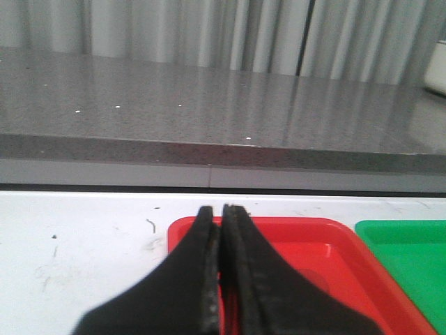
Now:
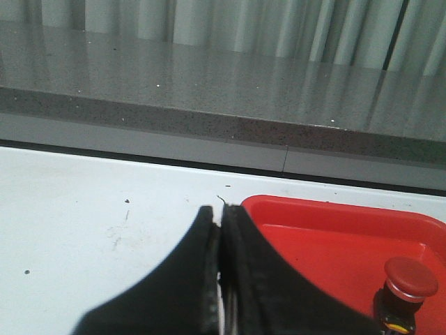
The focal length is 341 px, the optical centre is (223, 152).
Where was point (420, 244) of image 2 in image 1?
[326, 245]
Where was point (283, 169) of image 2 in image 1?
[209, 184]
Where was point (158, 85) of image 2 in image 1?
[77, 111]
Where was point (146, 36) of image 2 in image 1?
[62, 49]
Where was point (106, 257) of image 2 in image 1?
[35, 301]
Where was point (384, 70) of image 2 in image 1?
[297, 76]
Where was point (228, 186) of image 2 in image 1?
[157, 208]
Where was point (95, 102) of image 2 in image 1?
[10, 137]
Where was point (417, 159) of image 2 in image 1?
[322, 167]
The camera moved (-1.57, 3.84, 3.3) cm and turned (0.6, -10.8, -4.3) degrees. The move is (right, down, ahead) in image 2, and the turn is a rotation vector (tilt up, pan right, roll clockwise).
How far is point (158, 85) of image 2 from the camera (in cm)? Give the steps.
Same point in image 1: (77, 111)
Lens distortion: small
With the camera's turn undone = (77, 111) rotated by (-0.6, 10.8, 4.3) degrees = (151, 109)
Parallax in y = 109 - 85 = 24 px
Pixels from centre = 109 - 152 = -43 px
Depth = (focal length × move down - pixels from centre × move ahead) / parallax = (341 × 3.84 - (-43) × 3.3) / 24 = (1309.44 - (-141.9)) / 24 = 1451.34 / 24 = 60.5 cm
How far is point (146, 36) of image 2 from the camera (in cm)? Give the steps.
Same point in image 1: (62, 49)
Lens distortion: small
With the camera's turn undone = (62, 49) rotated by (-0.6, 10.8, 4.3) degrees = (143, 51)
Parallax in y = 51 - 36 = 15 px
Pixels from centre = 51 - 152 = -101 px
Depth = (focal length × move down - pixels from centre × move ahead) / parallax = (341 × 3.84 - (-101) × 3.3) / 15 = (1309.44 - (-333.3)) / 15 = 1642.74 / 15 = 109.5 cm
